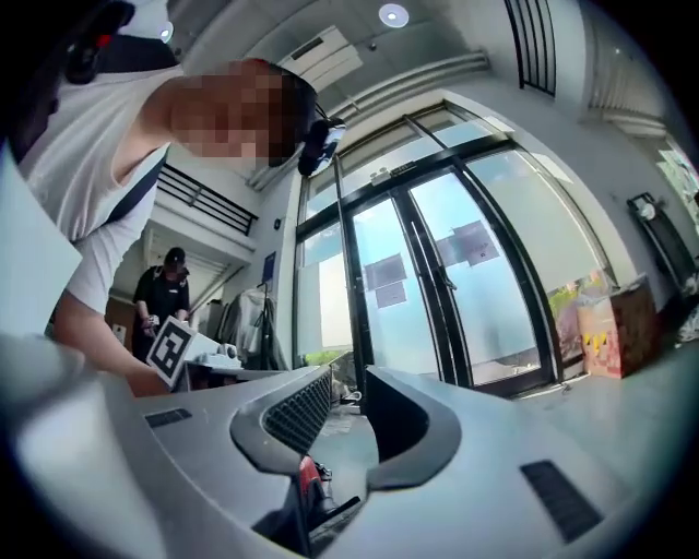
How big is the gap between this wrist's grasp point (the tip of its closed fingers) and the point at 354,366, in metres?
1.61

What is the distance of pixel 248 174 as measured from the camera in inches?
123.27

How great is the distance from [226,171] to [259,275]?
2626 millimetres

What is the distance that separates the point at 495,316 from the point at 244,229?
12.863ft

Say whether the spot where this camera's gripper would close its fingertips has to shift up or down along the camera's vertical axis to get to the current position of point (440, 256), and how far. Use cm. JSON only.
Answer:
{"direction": "up", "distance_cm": 29.0}

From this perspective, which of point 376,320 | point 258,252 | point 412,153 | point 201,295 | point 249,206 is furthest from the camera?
point 201,295

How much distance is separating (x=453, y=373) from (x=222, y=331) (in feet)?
7.81

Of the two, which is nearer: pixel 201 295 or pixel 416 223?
pixel 416 223

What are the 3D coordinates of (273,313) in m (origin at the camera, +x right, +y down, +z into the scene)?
(-0.833, 0.347, 1.744)

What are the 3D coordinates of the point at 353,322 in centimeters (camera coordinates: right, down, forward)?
(5.0, 39.8, 162.9)

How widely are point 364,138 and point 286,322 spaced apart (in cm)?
356.5

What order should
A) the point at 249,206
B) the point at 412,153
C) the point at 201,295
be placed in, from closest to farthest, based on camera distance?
the point at 412,153 → the point at 249,206 → the point at 201,295

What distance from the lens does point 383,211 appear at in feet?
6.09

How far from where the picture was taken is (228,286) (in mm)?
3001

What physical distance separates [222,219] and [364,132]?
10.331 ft

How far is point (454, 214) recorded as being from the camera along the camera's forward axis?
139.3 centimetres

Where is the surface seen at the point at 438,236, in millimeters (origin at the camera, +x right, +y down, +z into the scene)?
(858, -443, 1433)

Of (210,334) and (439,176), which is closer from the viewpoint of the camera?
(439,176)

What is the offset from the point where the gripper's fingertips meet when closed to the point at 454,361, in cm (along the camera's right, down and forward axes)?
(81.4, 54.6, 95.2)

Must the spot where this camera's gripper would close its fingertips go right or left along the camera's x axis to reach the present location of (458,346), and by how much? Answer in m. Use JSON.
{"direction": "right", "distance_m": 0.843}

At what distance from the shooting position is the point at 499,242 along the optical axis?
1.10 meters

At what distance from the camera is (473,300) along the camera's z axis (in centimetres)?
113.4

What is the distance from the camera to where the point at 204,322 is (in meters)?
2.34

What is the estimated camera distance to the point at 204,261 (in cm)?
273.8

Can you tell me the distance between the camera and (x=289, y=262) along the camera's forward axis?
2308 millimetres

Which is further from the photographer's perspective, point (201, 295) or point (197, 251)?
point (201, 295)

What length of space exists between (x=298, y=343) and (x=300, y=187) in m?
2.95
